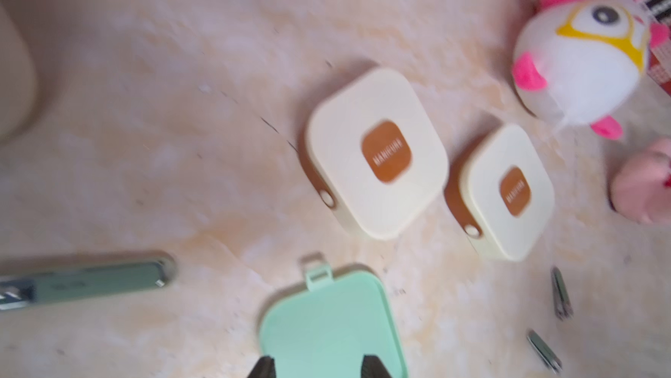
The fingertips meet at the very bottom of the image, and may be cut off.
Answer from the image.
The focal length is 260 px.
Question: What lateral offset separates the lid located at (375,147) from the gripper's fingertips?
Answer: 4.4 cm to the right

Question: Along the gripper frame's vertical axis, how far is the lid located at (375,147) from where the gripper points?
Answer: 5.0 cm up

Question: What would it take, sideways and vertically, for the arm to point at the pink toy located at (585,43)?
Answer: 23.8 cm to the right, then 12.1 cm up

